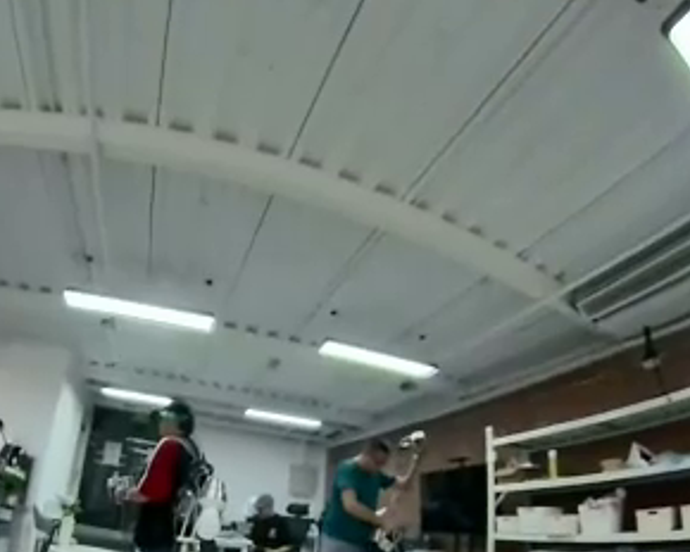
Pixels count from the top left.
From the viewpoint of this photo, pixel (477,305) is 3.3 m away.
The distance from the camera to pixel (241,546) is 2.6 m.
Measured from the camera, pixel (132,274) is 2.8 m away.
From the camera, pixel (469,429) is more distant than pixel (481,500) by 0.9 m.
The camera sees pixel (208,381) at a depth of 4.8 m.
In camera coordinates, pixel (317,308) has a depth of 3.3 m.
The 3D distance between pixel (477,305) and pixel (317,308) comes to 1.4 m.
